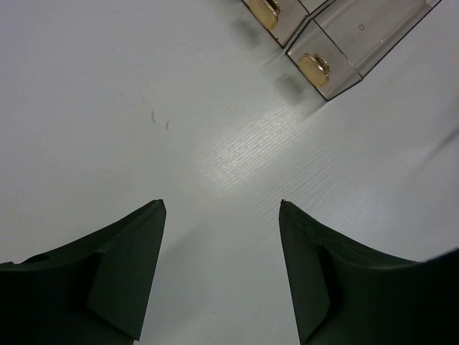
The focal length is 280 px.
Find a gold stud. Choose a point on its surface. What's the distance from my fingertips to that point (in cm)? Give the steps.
Where the fingertips would meet: at (219, 207), depth ≈ 14.9 cm
Gold stud: at (314, 67), depth ≈ 29.2 cm
Ahead = object depth - fingertip depth = 29.2 - 14.9 = 14.3 cm
Right of the fingertips ≈ 9.3 cm
Down from the fingertips ≈ -12.8 cm
Straight-line distance = √(ahead² + right² + down²) = √(14.3² + 9.3² + (-12.8)²) = 21.3 cm
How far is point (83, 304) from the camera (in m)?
0.070
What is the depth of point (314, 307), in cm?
8.7
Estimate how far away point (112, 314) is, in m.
0.087
